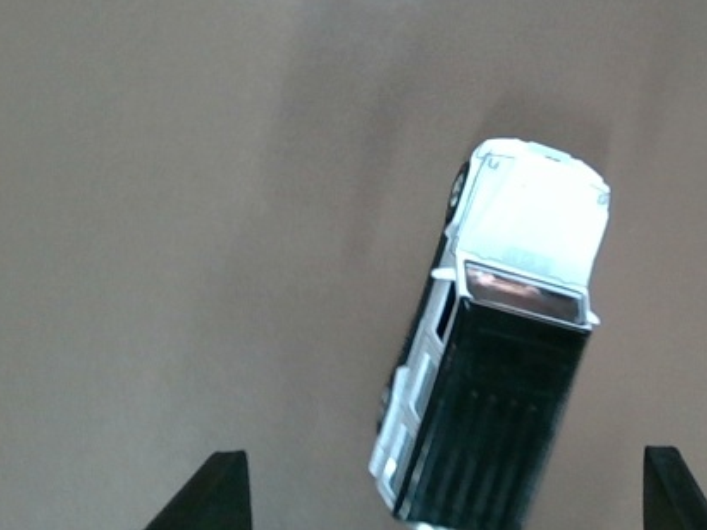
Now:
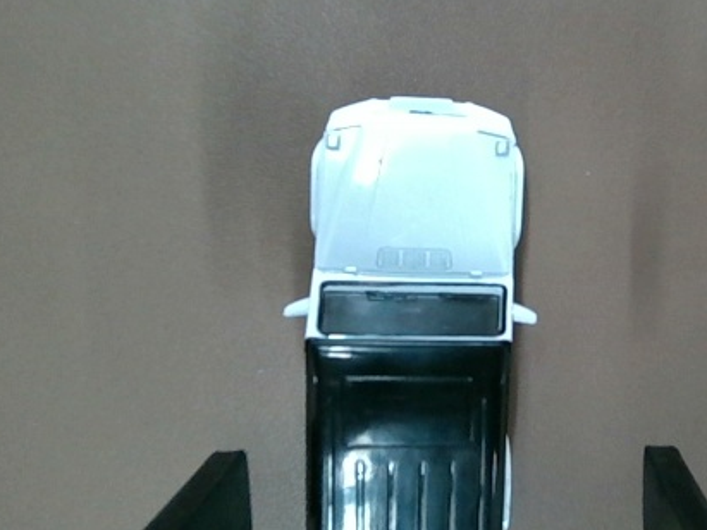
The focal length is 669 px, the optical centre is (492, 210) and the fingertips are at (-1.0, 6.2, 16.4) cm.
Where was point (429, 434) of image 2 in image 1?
[524, 381]
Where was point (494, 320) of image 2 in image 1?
[576, 315]
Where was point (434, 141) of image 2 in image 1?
[559, 182]
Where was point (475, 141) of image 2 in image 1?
[586, 190]
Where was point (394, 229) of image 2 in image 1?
[520, 236]
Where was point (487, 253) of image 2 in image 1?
[575, 269]
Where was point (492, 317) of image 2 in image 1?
[575, 313]
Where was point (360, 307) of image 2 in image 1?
[489, 283]
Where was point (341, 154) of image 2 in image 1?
[497, 173]
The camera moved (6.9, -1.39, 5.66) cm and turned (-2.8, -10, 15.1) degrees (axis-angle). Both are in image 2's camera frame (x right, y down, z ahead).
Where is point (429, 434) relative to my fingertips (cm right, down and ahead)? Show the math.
In image 1: (524, 381)
Lens distortion: small
With the camera's turn undone = (524, 381) rotated by (2.8, 10, -15.1) degrees = (681, 321)
Shift in x = 681 - 429 = 252 px
Pixels from centre = 681 - 492 = 189 px
Depth = (focal length × move right - pixels from centre × move ahead) / shift = (669 × 6.9 - 189 × 5.66) / 252 = (4616.1 - 1069.74) / 252 = 3546.36 / 252 = 14.1 cm
Right of the camera = (x - centre x) × depth / focal length = (429 - 492) × 14.1 / 669 = -1.3 cm
Down from the camera = (y - centre y) × depth / focal length = (434 - 210) × 14.1 / 669 = 4.7 cm
From the fingertips = (right, down, depth) - fingertips = (-1.3, 4.7, 14.1) - (-1.0, 6.2, 16.4) = (-0.3, -1.5, -2.3) cm
Would closing now pinch that exact spot? maybe
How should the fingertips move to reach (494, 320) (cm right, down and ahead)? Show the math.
In image 1: (576, 315)
Lens distortion: small
With the camera's turn undone = (576, 315) rotated by (2.8, 10, -15.1) degrees = (718, 244)
Shift in x = 718 - 494 = 224 px
Pixels from centre = 718 - 492 = 226 px
Depth = (focal length × move right - pixels from centre × move ahead) / shift = (669 × 6.9 - 226 × 5.66) / 224 = (4616.1 - 1279.16) / 224 = 3336.94 / 224 = 14.9 cm
Right of the camera = (x - centre x) × depth / focal length = (494 - 492) × 14.9 / 669 = 0.0 cm
Down from the camera = (y - centre y) × depth / focal length = (320 - 210) × 14.9 / 669 = 2.4 cm
From the fingertips = (right, down, depth) - fingertips = (0.0, 2.4, 14.9) - (-1.0, 6.2, 16.4) = (1.0, -3.8, -1.5) cm
Would closing now pinch that exact spot? no
